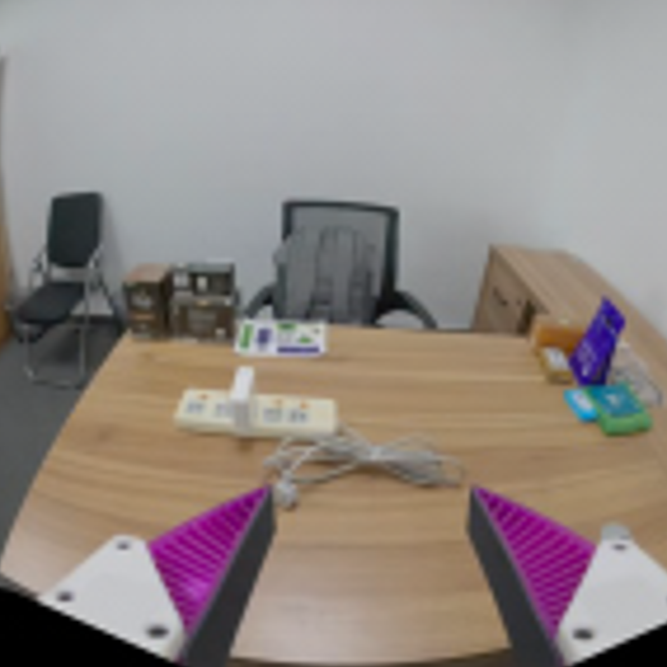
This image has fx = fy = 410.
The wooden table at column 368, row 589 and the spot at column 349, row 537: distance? About 8 cm apart.
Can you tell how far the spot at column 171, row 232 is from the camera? It's 190 cm away.
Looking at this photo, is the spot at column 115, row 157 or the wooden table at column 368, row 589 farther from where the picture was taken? The spot at column 115, row 157 is further away.
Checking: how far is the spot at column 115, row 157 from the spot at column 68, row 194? Just about 34 cm.
